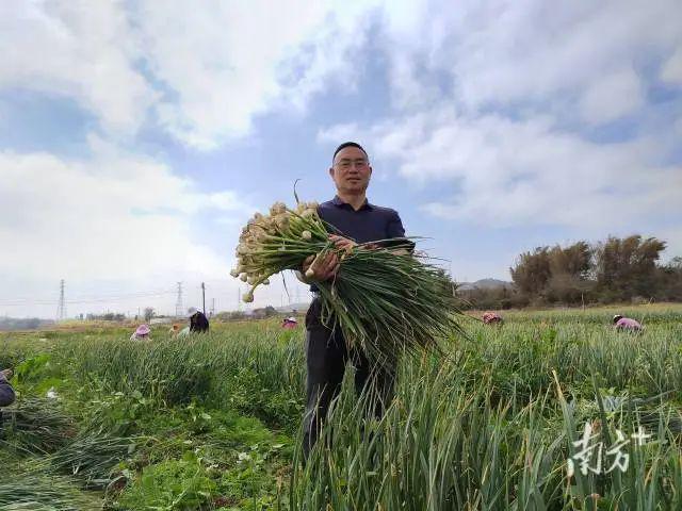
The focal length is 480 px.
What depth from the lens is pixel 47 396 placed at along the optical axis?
4.68 meters

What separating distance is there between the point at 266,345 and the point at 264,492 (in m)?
3.10

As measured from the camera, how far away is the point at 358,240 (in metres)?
2.36

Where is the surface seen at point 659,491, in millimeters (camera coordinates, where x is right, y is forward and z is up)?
(756, 1141, -561)

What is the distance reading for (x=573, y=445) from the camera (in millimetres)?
1062

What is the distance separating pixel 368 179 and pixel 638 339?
4.48 meters

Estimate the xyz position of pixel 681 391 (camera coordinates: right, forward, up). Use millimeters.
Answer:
(2486, 3502, -992)

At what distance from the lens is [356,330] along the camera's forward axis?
2.11 meters

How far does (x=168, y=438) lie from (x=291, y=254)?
6.95 feet

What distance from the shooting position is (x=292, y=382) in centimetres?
441

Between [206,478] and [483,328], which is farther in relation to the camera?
[483,328]

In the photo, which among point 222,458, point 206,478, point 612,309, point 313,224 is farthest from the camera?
point 612,309

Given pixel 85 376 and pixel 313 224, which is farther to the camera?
pixel 85 376

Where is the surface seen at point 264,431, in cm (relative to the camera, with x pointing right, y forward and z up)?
(-58, 368, -135)

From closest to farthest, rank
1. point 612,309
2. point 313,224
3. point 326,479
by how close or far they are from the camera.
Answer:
point 326,479 < point 313,224 < point 612,309

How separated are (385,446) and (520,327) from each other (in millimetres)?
5587

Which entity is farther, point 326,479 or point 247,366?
point 247,366

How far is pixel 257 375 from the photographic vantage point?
470cm

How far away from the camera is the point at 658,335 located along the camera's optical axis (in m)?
5.64

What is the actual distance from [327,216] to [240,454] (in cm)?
171

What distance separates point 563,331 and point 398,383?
13.9ft

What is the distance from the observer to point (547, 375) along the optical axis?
388 centimetres

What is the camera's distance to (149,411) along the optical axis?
3848 mm
